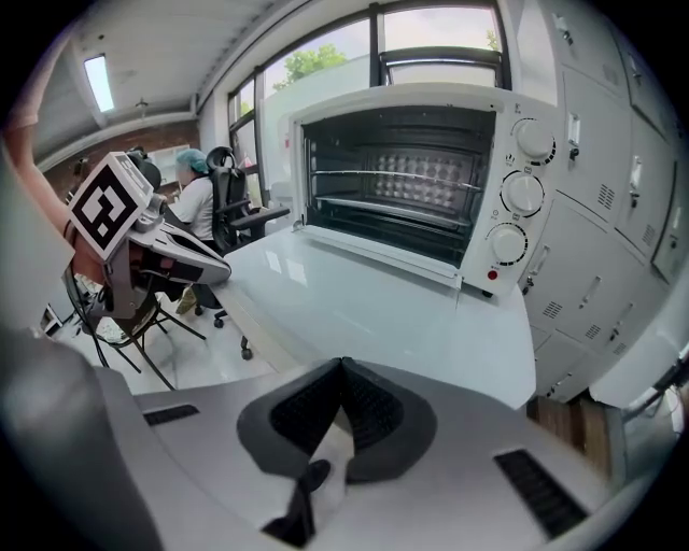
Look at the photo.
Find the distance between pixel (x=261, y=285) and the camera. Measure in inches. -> Somewhere near 9.5 inches.
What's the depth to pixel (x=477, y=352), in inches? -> The depth is 5.7 inches.
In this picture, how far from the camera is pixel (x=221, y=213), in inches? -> Close to 33.2 inches.
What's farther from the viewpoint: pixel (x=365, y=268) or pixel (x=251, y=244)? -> Pixel (x=251, y=244) sits farther back.
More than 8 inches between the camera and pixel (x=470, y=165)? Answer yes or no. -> yes
